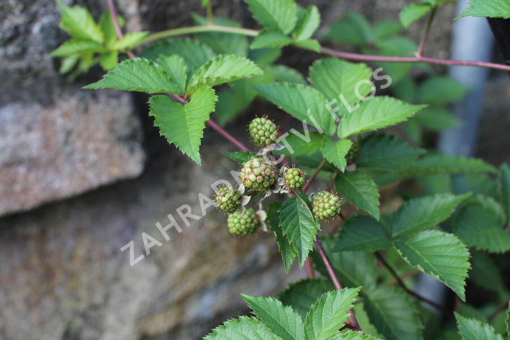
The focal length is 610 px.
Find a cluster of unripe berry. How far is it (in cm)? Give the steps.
Pixel: (268, 180)
Endpoints: (216, 196), (356, 156)
Span in the image = sqrt((356 - 216)^2 + (196 - 156)^2) = 146 px
Actual span: about 5.6 cm
Distance from the camera = focal length * actual span / span in the image = 610 * 5.6 / 146 = 23.4 cm
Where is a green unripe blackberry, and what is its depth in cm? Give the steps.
Pixel: (258, 174)
Endpoints: (241, 172), (277, 176)
Span in the image = sqrt((277 - 241)^2 + (176 - 172)^2) = 36 px
Actual span: about 1.4 cm
Distance from the camera = focal length * actual span / span in the image = 610 * 1.4 / 36 = 23.7 cm
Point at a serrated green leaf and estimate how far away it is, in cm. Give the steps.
Pixel: (445, 166)
Endpoints: (397, 170), (493, 167)
Span in the image = sqrt((493 - 397)^2 + (170 - 167)^2) = 96 px
Actual span: about 5.2 cm
Distance from the camera = focal length * actual span / span in the image = 610 * 5.2 / 96 = 33.0 cm
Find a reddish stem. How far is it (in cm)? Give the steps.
Pixel: (335, 280)
Endpoints: (317, 239), (358, 330)
Span in the image = sqrt((358 - 317)^2 + (330 - 239)^2) = 100 px
Actual span: about 4.1 cm
Distance from the camera = focal length * actual span / span in the image = 610 * 4.1 / 100 = 25.0 cm
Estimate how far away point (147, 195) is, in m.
0.391
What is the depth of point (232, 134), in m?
0.394
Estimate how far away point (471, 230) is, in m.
0.303
